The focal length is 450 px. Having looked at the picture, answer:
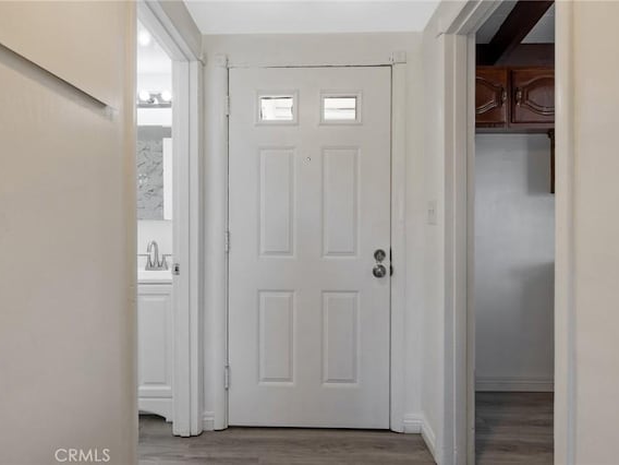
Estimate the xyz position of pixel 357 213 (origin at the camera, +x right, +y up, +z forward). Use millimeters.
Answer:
(283, 112, 2611)

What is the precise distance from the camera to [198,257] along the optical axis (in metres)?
2.51

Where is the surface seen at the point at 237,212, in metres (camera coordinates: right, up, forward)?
(-0.43, 0.12, 2.62)

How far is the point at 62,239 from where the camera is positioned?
1139 mm

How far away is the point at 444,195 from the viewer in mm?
2146

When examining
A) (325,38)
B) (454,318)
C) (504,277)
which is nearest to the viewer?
(454,318)

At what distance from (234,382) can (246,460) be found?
1.52 ft

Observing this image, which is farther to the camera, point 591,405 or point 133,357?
point 133,357

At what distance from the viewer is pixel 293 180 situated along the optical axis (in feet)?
8.56

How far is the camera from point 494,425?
272cm

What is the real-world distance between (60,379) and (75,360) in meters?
0.08

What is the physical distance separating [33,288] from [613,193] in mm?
1345

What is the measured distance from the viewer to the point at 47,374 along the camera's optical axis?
3.54ft

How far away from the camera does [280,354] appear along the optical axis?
2.63 metres

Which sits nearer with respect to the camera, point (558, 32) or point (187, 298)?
point (558, 32)

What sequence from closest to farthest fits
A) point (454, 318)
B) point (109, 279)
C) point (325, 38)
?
point (109, 279)
point (454, 318)
point (325, 38)

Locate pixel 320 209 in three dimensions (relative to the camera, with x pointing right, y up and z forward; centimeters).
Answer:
(7, 14, 261)

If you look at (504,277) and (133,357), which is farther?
(504,277)

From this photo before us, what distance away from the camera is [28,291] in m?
1.01

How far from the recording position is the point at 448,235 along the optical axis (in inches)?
83.8

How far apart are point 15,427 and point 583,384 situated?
1350 mm

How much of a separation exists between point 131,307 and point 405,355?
64.9 inches

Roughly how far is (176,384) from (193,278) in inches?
23.8
